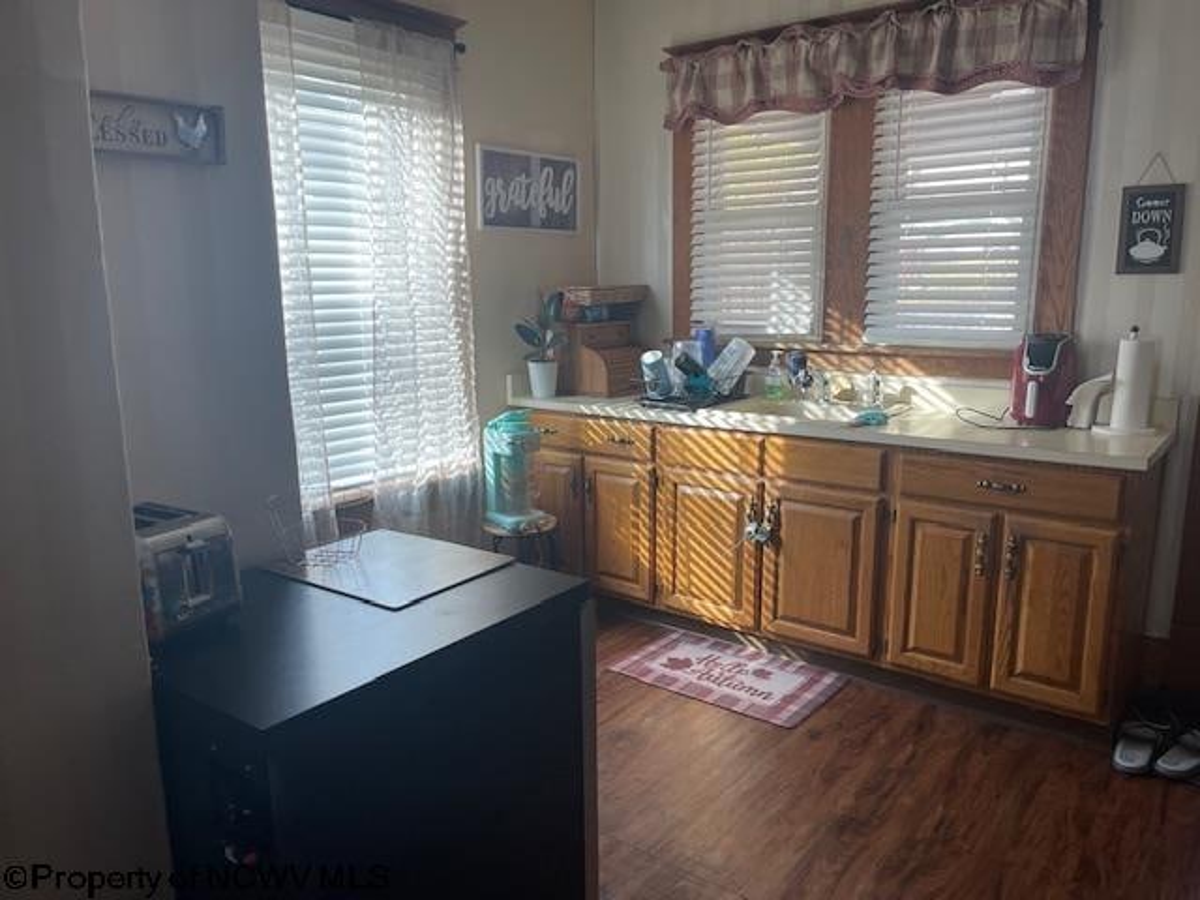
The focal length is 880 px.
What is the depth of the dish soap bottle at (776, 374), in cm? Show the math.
Edge pixels: (776, 349), (776, 398)
Real size ≈ 20.0 cm
Size in the image = 398 − 349 = 49 px
Depth = focal length × real size / size in the image = 880 × 20.0 / 49 = 359.2 cm
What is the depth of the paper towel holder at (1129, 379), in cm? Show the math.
Edge pixels: (1136, 324), (1120, 433)
Real size ≈ 33.5 cm
Size in the image = √((1136 − 1120)² + (433 − 324)²) = 110 px
Depth = focal length × real size / size in the image = 880 × 33.5 / 110 = 268.0 cm
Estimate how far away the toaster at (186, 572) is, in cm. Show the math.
Edge pixels: (152, 502), (152, 644)
Real size ≈ 23.2 cm
Size in the image = 644 − 502 = 142 px
Depth = focal length × real size / size in the image = 880 × 23.2 / 142 = 143.8 cm
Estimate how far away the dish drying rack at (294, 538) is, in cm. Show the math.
Edge pixels: (265, 501), (368, 530)
Real size ≈ 22.6 cm
Size in the image = √((368 − 265)² + (530 − 501)²) = 107 px
Depth = focal length × real size / size in the image = 880 × 22.6 / 107 = 185.9 cm
